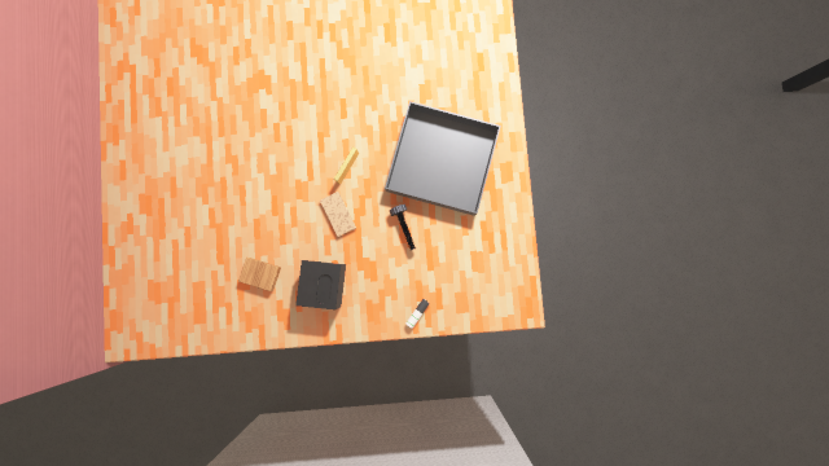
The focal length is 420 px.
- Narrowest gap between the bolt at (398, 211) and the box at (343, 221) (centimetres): 6.2 centimeters
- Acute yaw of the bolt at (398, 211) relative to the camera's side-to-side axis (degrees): 69 deg
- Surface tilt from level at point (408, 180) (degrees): 0 deg
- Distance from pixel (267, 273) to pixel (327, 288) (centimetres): 11.1 centimeters
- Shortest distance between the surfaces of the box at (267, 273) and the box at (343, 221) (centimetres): 10.7 centimeters
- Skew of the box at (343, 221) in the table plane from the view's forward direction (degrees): 29 deg
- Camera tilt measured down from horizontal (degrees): 85 deg
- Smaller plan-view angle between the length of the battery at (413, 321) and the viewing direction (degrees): 33 deg
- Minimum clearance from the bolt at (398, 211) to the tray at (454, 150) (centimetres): 1.4 centimeters
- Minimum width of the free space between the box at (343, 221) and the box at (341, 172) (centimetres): 1.3 centimeters
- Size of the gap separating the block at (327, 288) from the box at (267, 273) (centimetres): 4.5 centimeters
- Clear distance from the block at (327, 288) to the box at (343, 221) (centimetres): 4.4 centimeters
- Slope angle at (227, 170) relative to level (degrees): 0 deg
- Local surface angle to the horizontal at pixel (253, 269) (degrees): 0 deg
